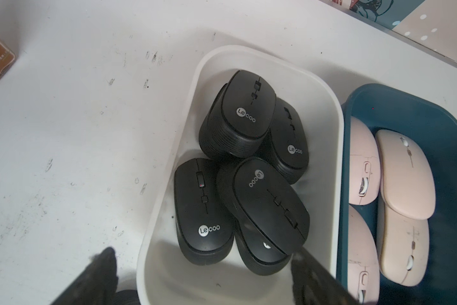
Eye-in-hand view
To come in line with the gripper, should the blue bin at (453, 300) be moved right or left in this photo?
left
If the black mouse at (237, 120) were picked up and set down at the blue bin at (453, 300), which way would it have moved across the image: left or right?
right
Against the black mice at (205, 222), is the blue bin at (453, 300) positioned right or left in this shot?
right
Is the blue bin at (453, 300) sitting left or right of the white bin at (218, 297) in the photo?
right
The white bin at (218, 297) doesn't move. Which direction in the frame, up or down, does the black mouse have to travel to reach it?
down
